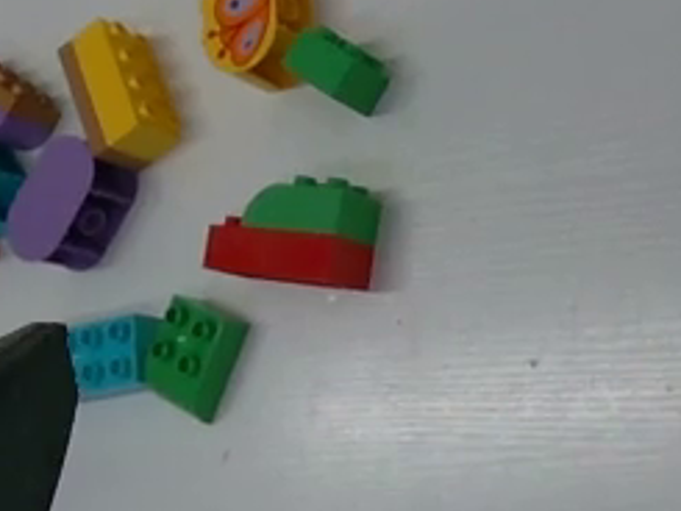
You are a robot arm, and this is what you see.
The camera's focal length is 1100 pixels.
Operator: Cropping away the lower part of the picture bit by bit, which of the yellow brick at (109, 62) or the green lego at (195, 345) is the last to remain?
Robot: The yellow brick.
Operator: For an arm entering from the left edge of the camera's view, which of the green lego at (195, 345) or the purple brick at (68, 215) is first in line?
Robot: The purple brick.
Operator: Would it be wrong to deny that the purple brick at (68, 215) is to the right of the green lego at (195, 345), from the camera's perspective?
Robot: No.
